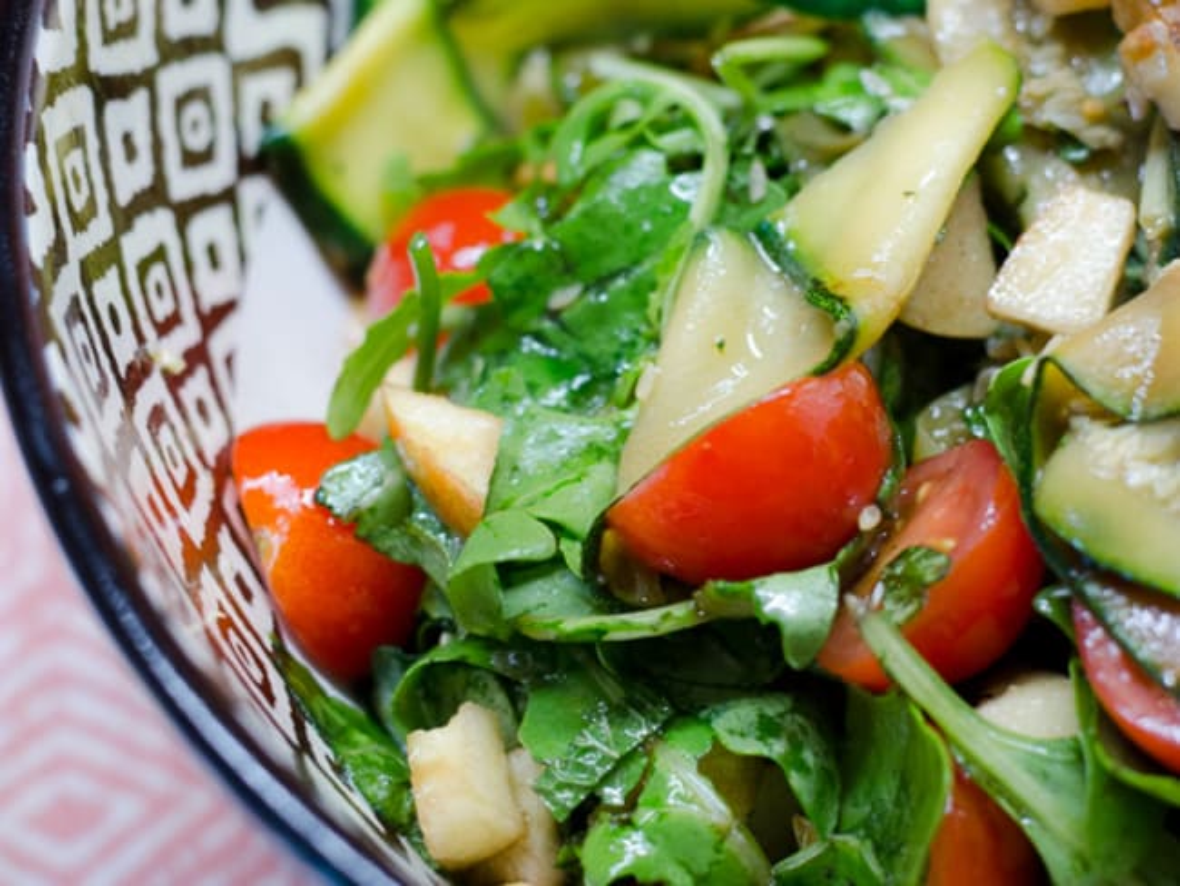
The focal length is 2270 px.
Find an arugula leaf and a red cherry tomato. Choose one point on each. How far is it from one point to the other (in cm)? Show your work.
Arugula leaf: at (705, 605), depth ≈ 24.1 cm
Red cherry tomato: at (763, 483), depth ≈ 23.8 cm
Gap in the image plane ≈ 1.4 cm
Depth gap = 24.1 - 23.8 = 0.3 cm
Distance = √(gap in the image plane² + depth gap²) = √(1.4² + 0.3²) = 1.4 cm
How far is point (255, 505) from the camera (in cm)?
27.0
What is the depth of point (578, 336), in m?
0.280
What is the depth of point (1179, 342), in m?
0.236
